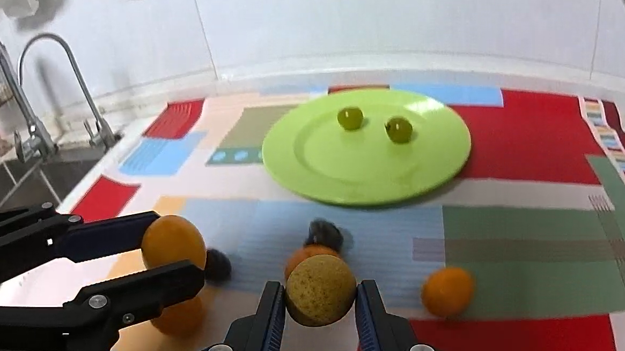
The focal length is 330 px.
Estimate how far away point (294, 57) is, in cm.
44.1
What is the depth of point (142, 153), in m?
0.420
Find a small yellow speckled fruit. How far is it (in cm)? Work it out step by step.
Pixel: (322, 286)
Edge pixels: (321, 254), (321, 326)
Size in the image = 326 - 254 = 72 px
Actual size ~ 2.6 cm
Depth = focal length * actual size / size in the image = 330 * 2.6 / 72 = 11.9 cm
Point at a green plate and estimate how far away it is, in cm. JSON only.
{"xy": [319, 160], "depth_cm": 33.4}
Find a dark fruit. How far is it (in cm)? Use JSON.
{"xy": [399, 128], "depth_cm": 32.3}
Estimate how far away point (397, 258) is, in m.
0.236
